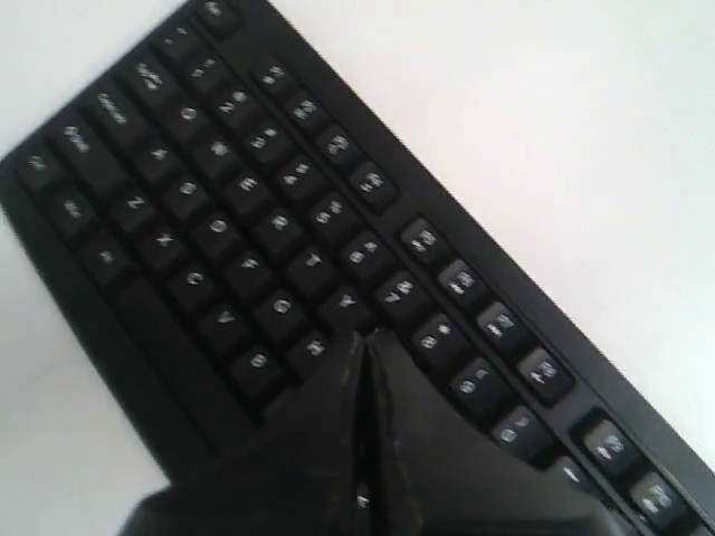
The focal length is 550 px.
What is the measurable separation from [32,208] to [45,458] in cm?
9.8

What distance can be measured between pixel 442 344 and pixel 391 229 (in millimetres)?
45

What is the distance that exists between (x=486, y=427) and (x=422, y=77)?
144mm

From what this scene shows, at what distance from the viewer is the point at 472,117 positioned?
23.3 cm

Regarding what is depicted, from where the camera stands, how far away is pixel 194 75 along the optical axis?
0.717 feet

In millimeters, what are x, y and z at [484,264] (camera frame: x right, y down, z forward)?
(45, 7, 194)

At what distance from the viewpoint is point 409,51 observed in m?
0.241

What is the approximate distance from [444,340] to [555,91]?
12.2 cm

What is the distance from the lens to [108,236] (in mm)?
212

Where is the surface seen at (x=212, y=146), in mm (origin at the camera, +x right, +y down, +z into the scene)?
(-55, -38, 212)

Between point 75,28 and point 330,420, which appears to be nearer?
point 330,420

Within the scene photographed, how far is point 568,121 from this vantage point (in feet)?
0.762

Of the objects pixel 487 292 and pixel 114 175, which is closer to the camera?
pixel 487 292

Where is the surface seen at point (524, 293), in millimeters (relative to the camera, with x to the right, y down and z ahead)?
(58, 16, 190)

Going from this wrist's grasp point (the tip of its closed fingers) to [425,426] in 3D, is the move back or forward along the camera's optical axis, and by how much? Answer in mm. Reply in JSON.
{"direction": "back", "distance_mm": 43}

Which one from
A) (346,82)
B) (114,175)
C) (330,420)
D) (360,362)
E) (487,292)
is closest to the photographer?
(330,420)

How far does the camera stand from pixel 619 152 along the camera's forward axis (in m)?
0.228

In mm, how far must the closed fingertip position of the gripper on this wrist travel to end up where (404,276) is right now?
78

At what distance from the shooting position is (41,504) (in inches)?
8.41

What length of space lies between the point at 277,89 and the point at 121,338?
0.364 feet

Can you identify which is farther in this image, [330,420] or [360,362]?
[360,362]

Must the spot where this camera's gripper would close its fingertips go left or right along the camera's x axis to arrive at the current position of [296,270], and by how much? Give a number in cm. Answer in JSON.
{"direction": "left", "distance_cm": 2.3}

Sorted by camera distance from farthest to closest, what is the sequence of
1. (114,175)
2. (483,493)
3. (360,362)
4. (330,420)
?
(114,175), (360,362), (330,420), (483,493)

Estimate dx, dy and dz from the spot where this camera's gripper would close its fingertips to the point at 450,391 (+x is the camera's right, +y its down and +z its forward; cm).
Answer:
(3.0, 1.5, 6.5)

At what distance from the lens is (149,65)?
8.76 inches

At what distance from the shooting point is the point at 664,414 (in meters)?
0.203

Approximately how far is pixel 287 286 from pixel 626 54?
0.174 metres
